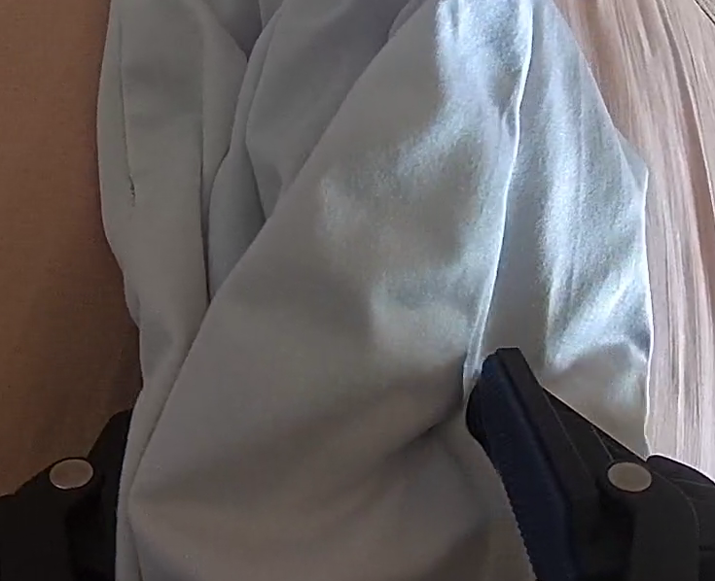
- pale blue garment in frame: True.
